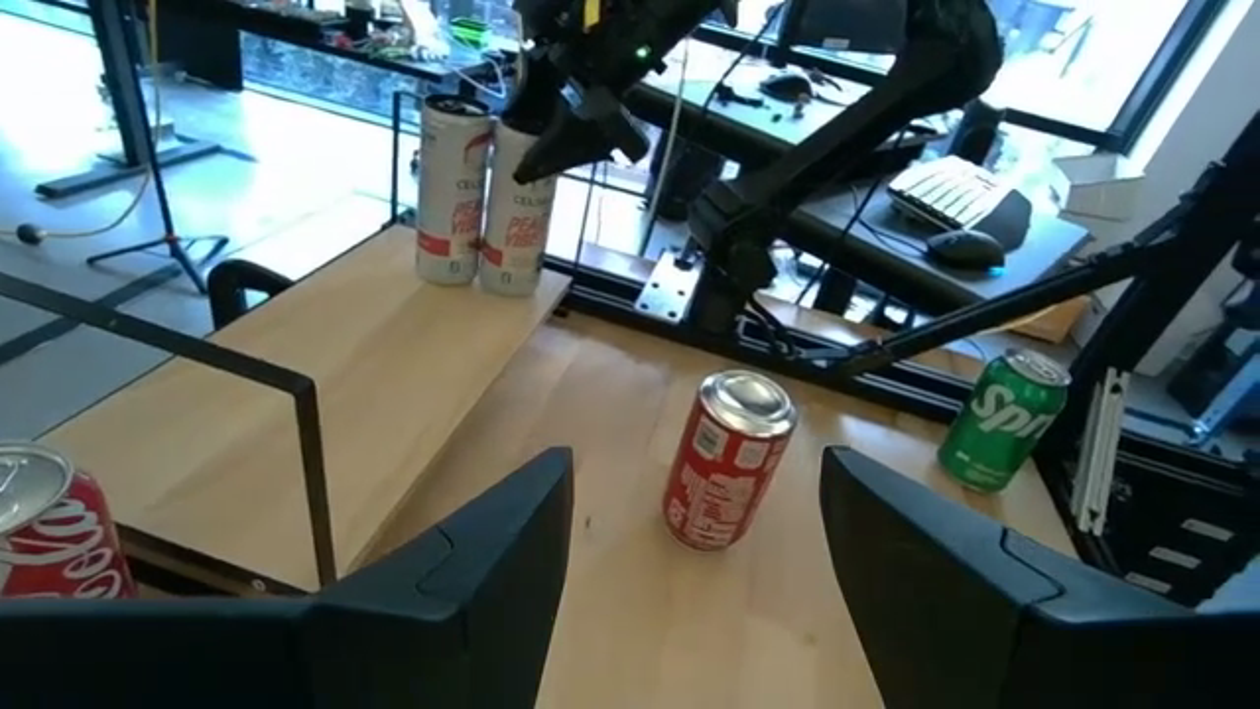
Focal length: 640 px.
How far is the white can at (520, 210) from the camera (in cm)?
53.8
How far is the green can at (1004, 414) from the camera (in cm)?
55.1
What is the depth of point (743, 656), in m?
0.390
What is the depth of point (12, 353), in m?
1.633
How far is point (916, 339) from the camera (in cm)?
61.9
